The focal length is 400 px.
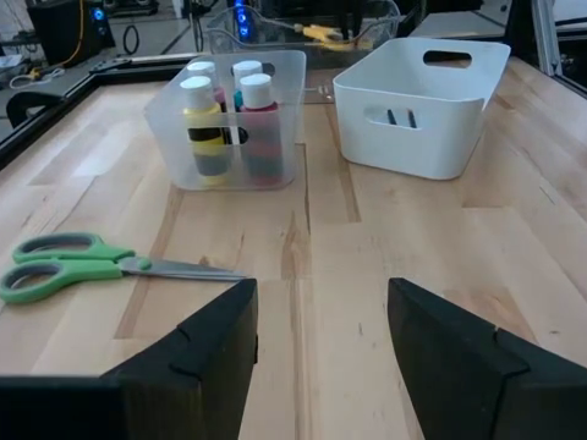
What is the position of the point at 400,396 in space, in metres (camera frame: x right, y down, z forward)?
(0.058, 0.095, 0.212)

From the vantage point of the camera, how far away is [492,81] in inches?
16.81

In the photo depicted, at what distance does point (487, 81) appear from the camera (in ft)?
1.50

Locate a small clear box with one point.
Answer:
(175, 139)

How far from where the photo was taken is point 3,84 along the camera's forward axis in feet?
11.74

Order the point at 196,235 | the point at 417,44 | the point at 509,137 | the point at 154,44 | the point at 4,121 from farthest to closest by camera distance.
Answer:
the point at 154,44 > the point at 4,121 > the point at 417,44 > the point at 509,137 > the point at 196,235

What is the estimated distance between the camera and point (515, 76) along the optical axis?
1.907 ft

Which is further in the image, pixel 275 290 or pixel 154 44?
pixel 154 44

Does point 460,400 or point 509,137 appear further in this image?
point 509,137

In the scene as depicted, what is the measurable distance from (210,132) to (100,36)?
14.709 feet

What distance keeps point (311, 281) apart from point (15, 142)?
0.44 m

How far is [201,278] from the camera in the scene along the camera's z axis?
0.29 m

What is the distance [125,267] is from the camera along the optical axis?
0.30m

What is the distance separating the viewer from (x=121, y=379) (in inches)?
1.41

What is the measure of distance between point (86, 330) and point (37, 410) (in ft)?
0.86

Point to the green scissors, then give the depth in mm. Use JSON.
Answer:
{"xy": [77, 264], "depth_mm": 302}

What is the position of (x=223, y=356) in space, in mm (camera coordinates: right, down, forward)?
(-12, 23, 68)

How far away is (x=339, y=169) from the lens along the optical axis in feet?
1.34

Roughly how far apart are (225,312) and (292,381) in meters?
0.16
